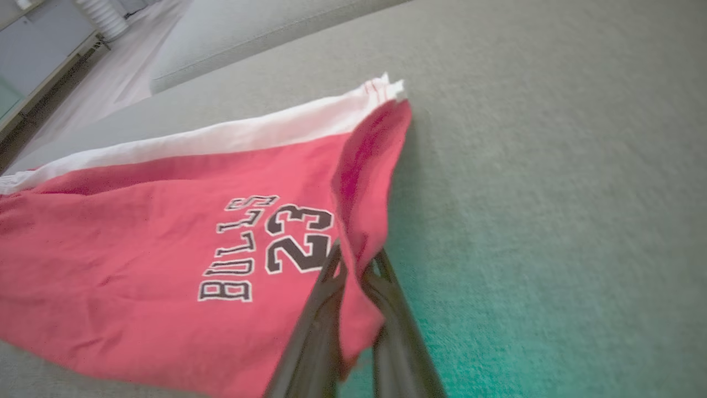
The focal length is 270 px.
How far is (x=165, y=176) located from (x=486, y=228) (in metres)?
0.193

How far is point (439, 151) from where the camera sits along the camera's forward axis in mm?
153

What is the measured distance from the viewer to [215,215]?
14.6 cm

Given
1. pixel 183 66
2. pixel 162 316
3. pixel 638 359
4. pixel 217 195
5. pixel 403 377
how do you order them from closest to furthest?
1. pixel 403 377
2. pixel 638 359
3. pixel 162 316
4. pixel 217 195
5. pixel 183 66

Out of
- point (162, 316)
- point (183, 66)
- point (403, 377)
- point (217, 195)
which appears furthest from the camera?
point (183, 66)

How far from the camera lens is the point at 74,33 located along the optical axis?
2.022m

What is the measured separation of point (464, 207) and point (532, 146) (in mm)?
51

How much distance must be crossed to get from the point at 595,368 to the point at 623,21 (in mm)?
228

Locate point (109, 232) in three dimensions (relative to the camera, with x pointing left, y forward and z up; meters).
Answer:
(0.147, 0.159, -0.007)

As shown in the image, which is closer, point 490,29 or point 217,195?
point 217,195

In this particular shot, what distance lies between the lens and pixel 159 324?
11.9 centimetres

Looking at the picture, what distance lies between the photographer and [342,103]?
0.550 ft

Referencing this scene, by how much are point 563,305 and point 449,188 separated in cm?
7.0

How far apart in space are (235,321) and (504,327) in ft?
0.353

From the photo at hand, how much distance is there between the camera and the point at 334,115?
0.551ft

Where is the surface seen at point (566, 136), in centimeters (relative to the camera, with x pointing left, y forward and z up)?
(-11.0, 13.7, 4.4)

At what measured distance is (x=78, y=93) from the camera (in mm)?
1865

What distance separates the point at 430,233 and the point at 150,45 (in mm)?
2732

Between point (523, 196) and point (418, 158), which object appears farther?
point (418, 158)

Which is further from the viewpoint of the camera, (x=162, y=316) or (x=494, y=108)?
(x=494, y=108)

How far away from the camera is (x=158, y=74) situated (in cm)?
51.6

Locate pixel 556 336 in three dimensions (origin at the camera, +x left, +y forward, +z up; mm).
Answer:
(-77, 101, -44)

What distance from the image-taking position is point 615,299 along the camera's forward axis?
0.329 feet
